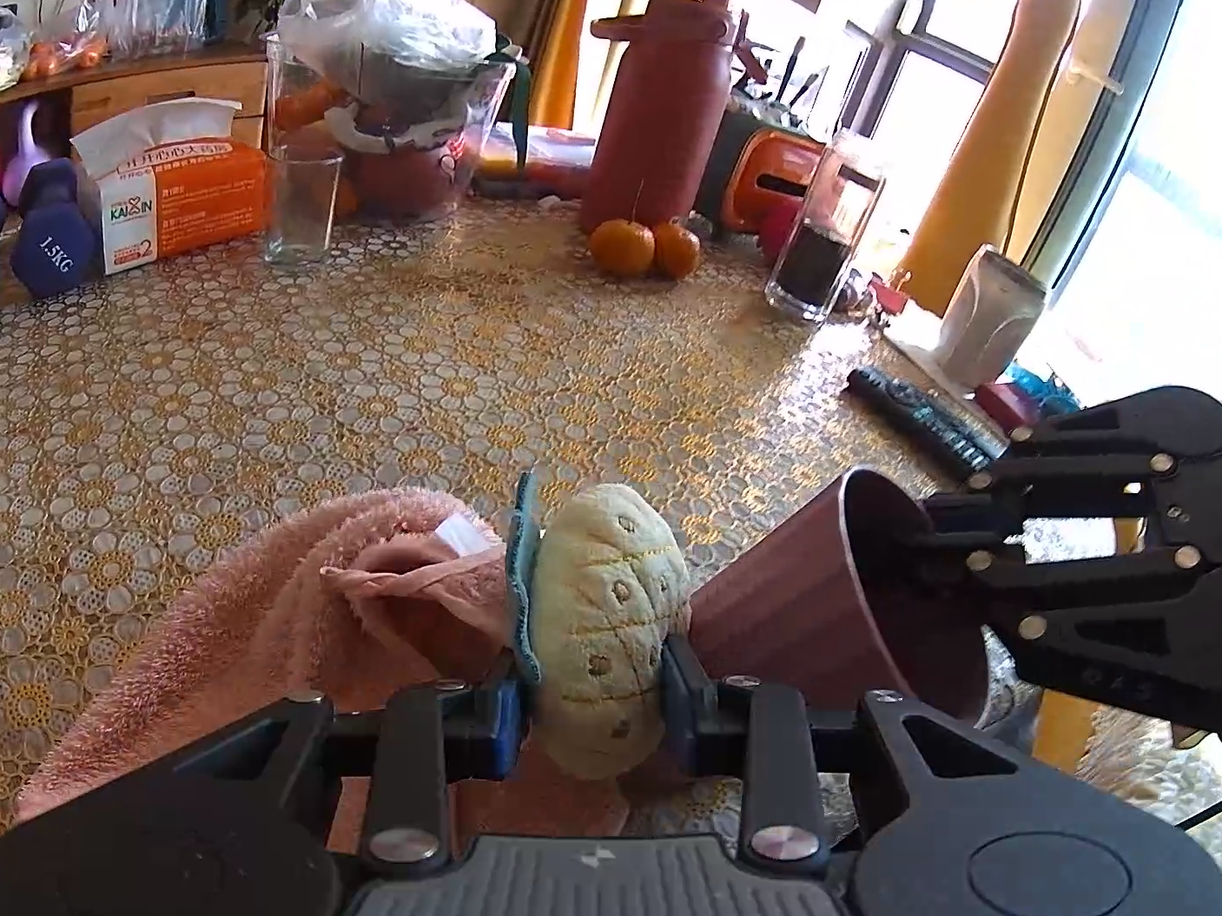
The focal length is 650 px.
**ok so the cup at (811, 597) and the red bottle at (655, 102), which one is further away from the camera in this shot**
red bottle

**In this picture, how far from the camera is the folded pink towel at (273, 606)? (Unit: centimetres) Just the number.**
18.4

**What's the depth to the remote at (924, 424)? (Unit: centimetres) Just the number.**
44.0

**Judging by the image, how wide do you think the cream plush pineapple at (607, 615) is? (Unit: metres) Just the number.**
0.029

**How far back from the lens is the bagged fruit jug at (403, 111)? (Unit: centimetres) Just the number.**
43.0

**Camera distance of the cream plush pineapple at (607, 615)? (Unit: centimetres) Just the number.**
13.0

